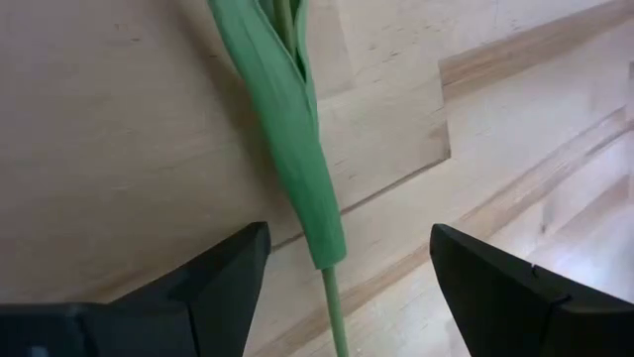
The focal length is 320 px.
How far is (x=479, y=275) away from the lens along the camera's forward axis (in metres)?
0.078

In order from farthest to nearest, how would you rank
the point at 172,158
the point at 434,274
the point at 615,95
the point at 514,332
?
the point at 615,95, the point at 434,274, the point at 172,158, the point at 514,332

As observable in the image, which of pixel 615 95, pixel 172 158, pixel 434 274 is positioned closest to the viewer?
pixel 172 158

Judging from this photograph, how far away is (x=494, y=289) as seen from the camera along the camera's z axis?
72 mm

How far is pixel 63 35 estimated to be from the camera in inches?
2.86

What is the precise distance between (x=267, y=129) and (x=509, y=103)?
0.123 metres

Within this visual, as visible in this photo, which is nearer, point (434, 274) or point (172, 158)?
point (172, 158)

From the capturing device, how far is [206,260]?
76mm

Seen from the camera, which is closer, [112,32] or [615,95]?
[112,32]

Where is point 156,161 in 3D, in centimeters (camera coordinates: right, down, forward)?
(-4.4, -0.5, 8.6)

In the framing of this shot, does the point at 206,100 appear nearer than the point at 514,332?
No

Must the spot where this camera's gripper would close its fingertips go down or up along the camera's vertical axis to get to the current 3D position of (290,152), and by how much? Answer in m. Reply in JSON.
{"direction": "up", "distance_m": 0.027}

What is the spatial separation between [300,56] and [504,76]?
105 mm

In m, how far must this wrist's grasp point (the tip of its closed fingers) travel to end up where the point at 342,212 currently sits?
0.012

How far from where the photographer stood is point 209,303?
0.064 metres

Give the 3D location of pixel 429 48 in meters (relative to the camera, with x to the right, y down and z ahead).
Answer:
(0.042, -0.051, 0.122)

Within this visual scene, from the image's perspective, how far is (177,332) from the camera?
0.175 ft

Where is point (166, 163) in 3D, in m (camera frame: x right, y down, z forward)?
(-0.042, -0.005, 0.087)

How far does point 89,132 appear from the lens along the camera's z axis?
0.078 m

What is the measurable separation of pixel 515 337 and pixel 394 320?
0.265ft

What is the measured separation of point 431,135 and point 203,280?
0.103 meters

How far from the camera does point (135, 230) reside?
0.087 metres

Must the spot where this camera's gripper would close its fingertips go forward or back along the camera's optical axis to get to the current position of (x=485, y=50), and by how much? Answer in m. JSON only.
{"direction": "forward", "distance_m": 0.027}

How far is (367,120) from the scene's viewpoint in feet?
0.378

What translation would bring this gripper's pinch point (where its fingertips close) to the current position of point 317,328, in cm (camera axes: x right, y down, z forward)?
(-1.1, 3.8, 1.3)

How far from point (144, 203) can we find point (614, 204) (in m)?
0.295

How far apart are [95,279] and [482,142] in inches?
6.08
